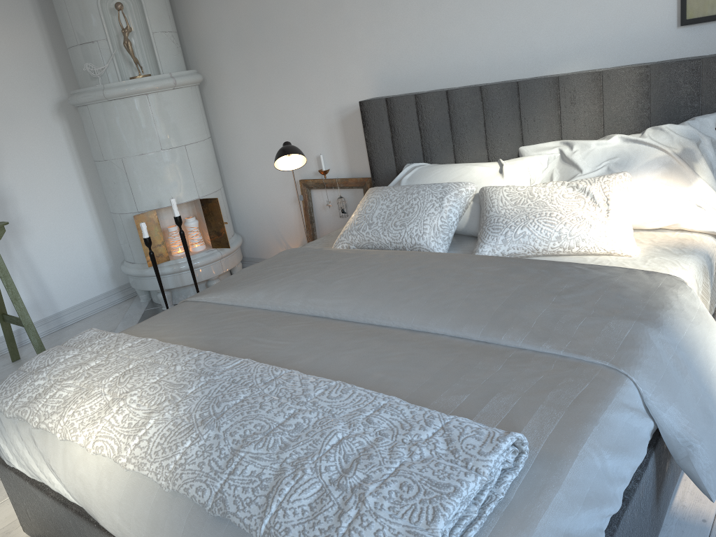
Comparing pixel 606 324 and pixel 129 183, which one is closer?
pixel 606 324

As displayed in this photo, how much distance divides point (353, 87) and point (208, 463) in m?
2.49

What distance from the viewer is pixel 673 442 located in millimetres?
1335

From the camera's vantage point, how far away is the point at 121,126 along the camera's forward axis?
11.2ft

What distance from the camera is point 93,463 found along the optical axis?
1382 millimetres

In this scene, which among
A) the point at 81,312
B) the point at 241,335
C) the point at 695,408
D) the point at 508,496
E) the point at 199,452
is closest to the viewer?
the point at 508,496

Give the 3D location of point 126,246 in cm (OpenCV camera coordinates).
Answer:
(-140, -20, 375)

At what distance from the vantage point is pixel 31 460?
62.9 inches

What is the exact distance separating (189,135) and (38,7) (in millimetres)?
1174

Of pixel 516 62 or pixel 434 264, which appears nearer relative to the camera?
pixel 434 264

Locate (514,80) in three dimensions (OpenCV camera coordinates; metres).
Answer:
(0.65, -0.83, 2.59)

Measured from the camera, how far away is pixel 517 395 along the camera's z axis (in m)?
1.28

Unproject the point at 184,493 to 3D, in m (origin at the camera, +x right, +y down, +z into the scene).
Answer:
(-0.32, 0.40, 1.15)

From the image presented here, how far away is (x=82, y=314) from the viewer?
13.0 feet

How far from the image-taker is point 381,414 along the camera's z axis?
1.19 meters

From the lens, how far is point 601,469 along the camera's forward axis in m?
1.14

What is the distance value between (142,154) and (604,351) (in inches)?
113

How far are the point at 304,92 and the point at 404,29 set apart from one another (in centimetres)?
75

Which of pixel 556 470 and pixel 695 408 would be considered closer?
pixel 556 470

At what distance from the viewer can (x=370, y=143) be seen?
3109 mm

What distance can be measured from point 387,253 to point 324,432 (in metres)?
1.04

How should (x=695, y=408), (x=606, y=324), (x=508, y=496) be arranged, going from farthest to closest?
(x=606, y=324) > (x=695, y=408) > (x=508, y=496)

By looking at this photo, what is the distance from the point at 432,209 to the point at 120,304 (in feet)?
8.59
